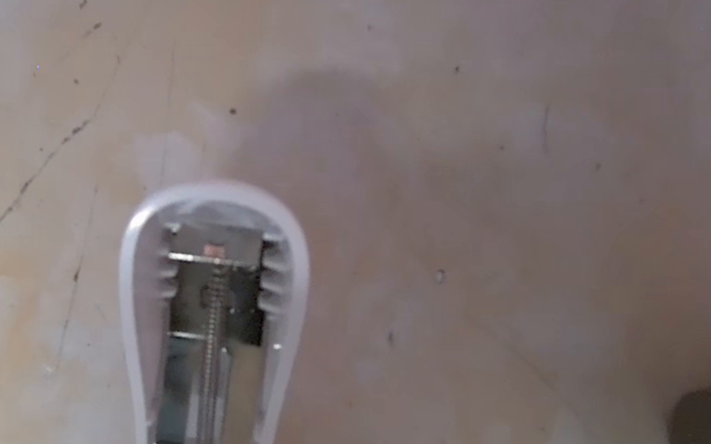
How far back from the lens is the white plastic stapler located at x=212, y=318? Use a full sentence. Relative to the camera, the white plastic stapler located at x=212, y=318 sits at a depth of 9.4 cm.
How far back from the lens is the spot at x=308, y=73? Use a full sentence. Relative to the camera, the spot at x=308, y=73 sits at a depth of 12.5 cm.
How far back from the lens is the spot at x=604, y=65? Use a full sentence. Relative to the camera, the spot at x=604, y=65 sits at a depth of 13.4 cm.
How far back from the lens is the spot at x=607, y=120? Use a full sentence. Relative to the camera, the spot at x=607, y=120 sits at a depth of 13.3 cm.
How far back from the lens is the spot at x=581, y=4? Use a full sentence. Relative to the camera, the spot at x=581, y=4 sits at a depth of 13.4 cm.
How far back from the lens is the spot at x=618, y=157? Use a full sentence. Relative to the camera, the spot at x=618, y=157 sits at a depth of 13.3 cm.
